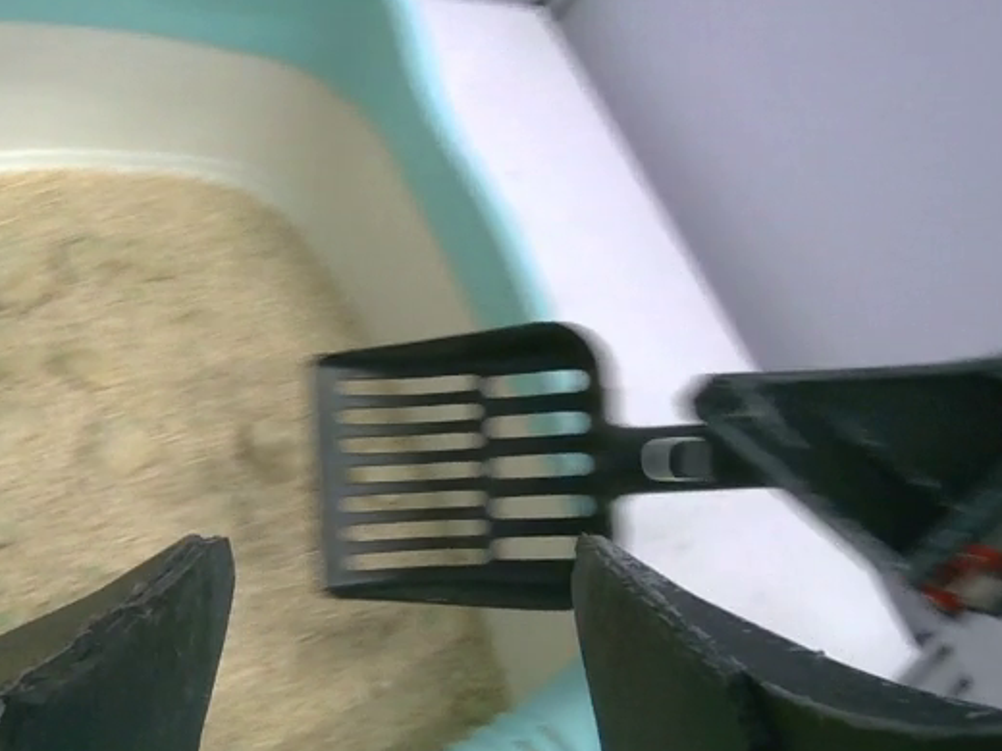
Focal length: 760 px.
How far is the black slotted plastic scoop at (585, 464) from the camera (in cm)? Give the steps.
Real size ≈ 14.8 cm
Edges: (321, 477), (734, 458)
Size in the image = √((734 − 321)² + (477 − 458)²) = 413 px
Depth = focal length × real size ÷ size in the image = 760 × 14.8 ÷ 413 = 27.2 cm
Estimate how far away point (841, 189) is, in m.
0.63
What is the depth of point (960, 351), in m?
0.59
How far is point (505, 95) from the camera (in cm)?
67.5
